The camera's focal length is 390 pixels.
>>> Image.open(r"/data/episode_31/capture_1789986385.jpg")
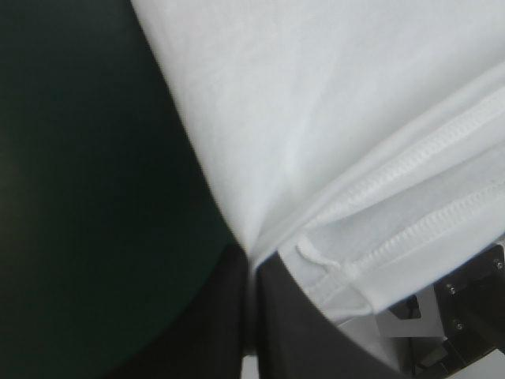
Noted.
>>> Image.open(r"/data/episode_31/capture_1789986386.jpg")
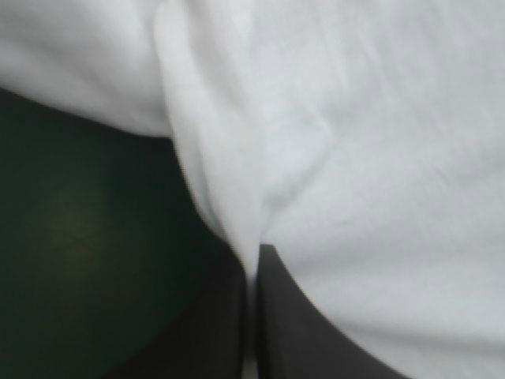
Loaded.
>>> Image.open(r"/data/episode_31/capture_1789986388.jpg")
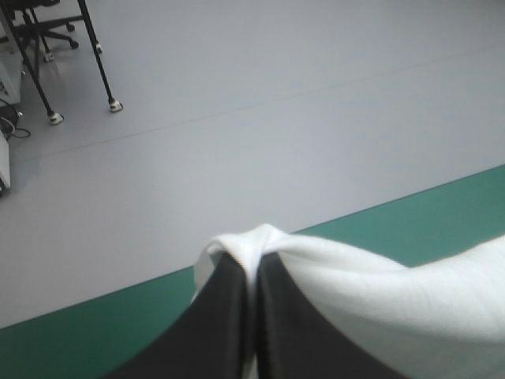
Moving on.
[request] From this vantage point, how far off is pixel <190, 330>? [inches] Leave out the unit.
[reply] 2.9
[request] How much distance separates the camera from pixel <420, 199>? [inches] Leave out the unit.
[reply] 26.3
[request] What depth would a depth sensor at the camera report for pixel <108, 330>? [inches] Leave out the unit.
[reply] 20.8
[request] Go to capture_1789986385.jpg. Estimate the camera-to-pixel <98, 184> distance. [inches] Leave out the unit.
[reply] 7.0
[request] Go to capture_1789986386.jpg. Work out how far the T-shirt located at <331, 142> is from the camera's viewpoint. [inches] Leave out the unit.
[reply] 5.4
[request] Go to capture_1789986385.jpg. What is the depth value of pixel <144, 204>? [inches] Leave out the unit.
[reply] 7.3
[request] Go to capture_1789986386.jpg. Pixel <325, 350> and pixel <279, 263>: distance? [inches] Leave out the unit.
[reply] 1.5
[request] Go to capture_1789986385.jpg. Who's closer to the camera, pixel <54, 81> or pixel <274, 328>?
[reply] pixel <274, 328>
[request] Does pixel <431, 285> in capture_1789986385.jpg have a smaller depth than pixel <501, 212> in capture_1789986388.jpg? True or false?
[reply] true
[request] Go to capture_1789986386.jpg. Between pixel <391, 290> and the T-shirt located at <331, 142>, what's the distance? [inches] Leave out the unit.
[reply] 2.3
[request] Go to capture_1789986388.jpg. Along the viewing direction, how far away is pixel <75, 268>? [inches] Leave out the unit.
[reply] 63.0
